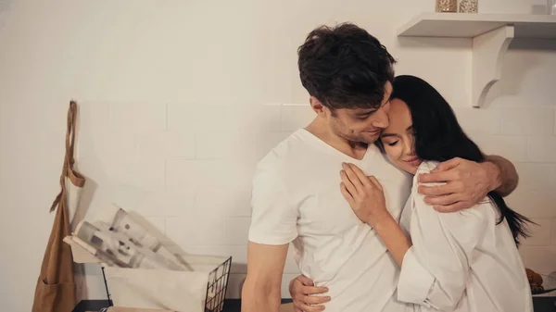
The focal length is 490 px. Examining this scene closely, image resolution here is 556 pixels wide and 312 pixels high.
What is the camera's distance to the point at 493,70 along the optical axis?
139 centimetres

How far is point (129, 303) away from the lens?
1.26 metres

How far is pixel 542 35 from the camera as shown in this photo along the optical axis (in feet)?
4.81

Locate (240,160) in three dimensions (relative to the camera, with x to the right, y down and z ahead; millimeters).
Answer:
(-113, 14, 1484)

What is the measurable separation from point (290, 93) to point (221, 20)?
0.98 ft

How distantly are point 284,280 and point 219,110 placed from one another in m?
0.55

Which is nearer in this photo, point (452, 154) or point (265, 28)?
point (452, 154)

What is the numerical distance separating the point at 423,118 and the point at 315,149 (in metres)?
0.23

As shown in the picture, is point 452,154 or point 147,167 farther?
point 147,167

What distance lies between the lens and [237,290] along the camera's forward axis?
4.94 feet

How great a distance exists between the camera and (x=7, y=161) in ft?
4.87

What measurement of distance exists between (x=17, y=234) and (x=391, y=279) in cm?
113

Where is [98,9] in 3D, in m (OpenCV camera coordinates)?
(-0.53, -0.43, 1.47)

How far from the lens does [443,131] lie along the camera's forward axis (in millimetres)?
1033

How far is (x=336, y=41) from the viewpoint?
93 cm

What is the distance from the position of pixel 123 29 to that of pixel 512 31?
1090 mm

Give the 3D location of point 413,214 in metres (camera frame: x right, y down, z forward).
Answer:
(0.27, 0.12, 0.99)

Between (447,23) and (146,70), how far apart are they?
863 mm

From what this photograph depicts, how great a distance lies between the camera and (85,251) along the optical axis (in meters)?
1.27

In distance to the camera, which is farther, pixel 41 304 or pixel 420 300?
pixel 41 304

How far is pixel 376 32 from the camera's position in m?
1.48
